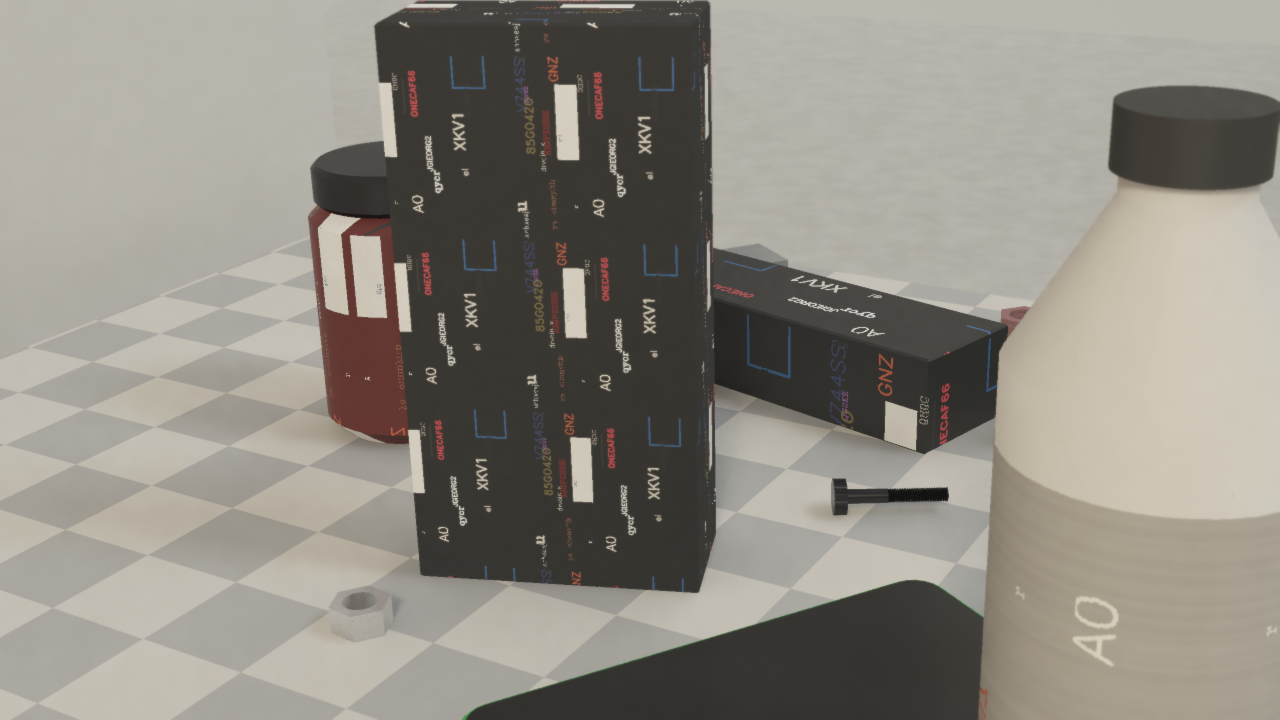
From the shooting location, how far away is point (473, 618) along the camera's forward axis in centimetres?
47.9

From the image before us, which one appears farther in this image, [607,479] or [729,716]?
[607,479]

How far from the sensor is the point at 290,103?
2.911 feet

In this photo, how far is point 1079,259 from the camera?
316 millimetres

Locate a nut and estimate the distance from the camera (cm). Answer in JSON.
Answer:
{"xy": [361, 613], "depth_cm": 46.6}

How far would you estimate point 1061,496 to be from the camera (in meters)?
0.31

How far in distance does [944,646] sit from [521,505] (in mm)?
131

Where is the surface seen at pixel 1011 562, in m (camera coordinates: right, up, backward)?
(0.075, -0.041, -0.329)

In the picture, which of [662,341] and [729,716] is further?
[662,341]

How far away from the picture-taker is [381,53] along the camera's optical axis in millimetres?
445

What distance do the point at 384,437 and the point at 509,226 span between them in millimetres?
162

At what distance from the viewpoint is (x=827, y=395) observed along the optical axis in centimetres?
60.2

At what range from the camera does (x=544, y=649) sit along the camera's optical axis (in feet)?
1.51

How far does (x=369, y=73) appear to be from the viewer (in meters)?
4.64

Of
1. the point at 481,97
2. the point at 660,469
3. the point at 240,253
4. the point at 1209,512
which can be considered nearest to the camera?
the point at 1209,512

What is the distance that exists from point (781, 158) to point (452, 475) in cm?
317.6

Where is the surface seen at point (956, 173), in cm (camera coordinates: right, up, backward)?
(66.8, 39.4, -344.7)

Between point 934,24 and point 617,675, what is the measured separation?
4939 mm
